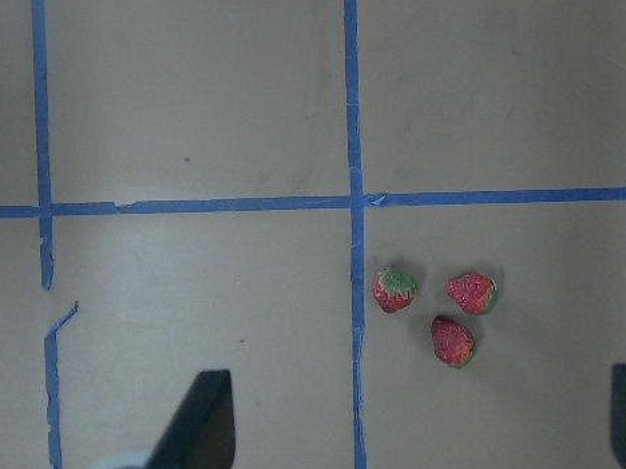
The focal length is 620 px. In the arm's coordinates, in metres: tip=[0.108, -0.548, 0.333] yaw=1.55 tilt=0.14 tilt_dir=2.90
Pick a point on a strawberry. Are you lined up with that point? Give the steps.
Strawberry: at (471, 290)
Where the gripper would land: (379, 243)
Offset right in the picture ≈ 0.068 m
Offset up in the picture ≈ -0.035 m
Picture right, in the arm's axes = (cos(yaw), sin(yaw)) = (cos(1.55), sin(1.55)) = (0.021, 1.000)
Picture up, in the arm's axes = (-sin(yaw), cos(yaw)) = (-1.000, 0.021)
Move = offset right · picture right + offset up · picture up = 0.068 · (0.021, 1.000) + (-0.035) · (-1.000, 0.021) = (0.036, 0.067) m
Target = tip + move = (0.108, -0.548) + (0.036, 0.067) = (0.144, -0.481) m
Length of the move = √(0.036² + 0.067²) = 0.076 m
Lined up (within 0.02 m)? 0.076 ≥ 0.02, so no
